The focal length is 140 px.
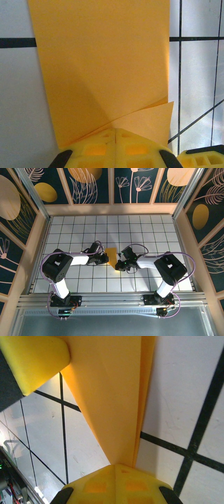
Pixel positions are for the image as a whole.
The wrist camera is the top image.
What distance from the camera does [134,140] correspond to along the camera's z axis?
7.4cm

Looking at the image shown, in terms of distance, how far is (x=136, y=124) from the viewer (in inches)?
4.21

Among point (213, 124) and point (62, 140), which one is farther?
point (213, 124)

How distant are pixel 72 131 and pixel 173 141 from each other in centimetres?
11.7

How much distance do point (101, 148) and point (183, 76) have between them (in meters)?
0.114

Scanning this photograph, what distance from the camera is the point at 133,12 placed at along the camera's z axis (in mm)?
92

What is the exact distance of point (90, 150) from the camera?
7.3 centimetres

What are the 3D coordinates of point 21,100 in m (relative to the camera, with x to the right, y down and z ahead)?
(-0.040, 0.007, 0.061)

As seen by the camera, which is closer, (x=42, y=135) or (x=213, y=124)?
(x=42, y=135)

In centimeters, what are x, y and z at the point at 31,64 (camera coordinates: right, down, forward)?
(-3.6, -0.9, 6.2)

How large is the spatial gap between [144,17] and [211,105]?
0.180m

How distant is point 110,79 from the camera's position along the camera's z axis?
0.289 ft

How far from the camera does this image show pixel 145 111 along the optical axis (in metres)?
0.112

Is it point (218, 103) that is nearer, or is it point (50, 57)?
point (50, 57)

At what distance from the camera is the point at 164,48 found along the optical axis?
11.7 cm

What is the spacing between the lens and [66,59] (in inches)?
2.76

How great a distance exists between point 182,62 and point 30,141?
0.460 feet
